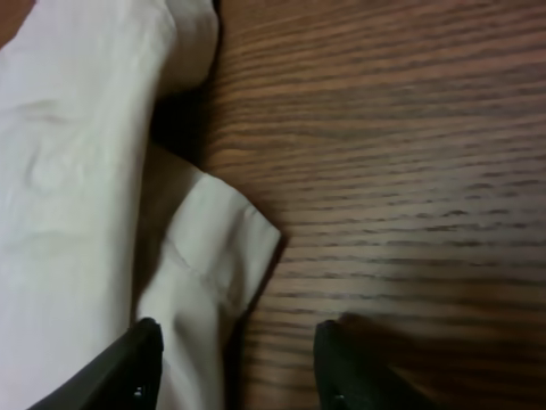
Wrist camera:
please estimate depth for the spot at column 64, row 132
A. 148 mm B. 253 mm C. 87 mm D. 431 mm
A.
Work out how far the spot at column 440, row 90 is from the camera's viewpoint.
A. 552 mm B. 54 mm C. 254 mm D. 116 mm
D.
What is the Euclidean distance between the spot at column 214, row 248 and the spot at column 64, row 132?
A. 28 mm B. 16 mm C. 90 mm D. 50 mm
C.
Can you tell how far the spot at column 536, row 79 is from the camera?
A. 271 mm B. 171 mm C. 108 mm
C.
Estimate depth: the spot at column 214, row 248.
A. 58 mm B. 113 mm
B.
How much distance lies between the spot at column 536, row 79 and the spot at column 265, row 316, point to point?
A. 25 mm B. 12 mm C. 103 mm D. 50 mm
C.
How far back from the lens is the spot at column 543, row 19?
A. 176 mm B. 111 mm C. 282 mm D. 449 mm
B.
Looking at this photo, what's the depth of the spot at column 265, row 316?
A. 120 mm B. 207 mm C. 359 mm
A.
